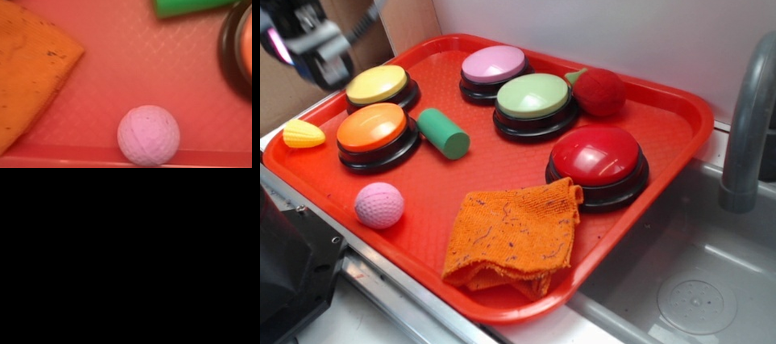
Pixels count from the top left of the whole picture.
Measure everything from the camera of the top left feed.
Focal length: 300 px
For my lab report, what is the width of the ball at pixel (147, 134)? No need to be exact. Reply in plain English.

Around 4 centimetres across.

